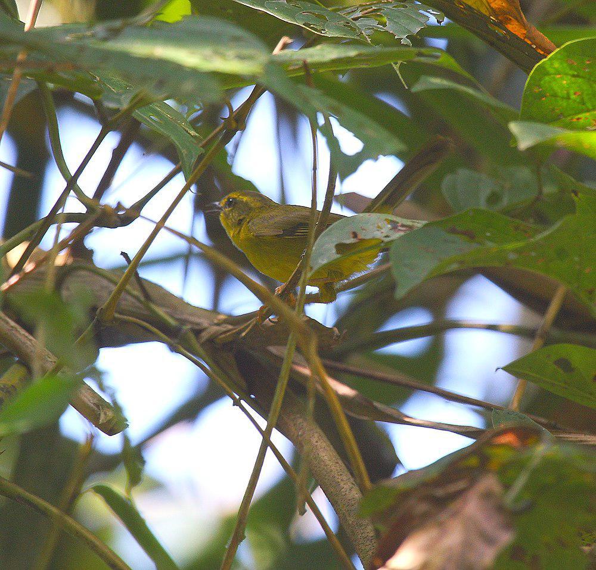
How far away does the green stem near <58, 145> sit from the point where this was shot, in cm? Round it.
=> 46 centimeters
How far away does the green leaf near <350, 56> sit from the point where this was shot, in cm? Round it.
=> 42 centimeters
need distance the green leaf near <350, 56> to the green stem near <58, 145>
(in cm) Round it.
=> 14 centimeters
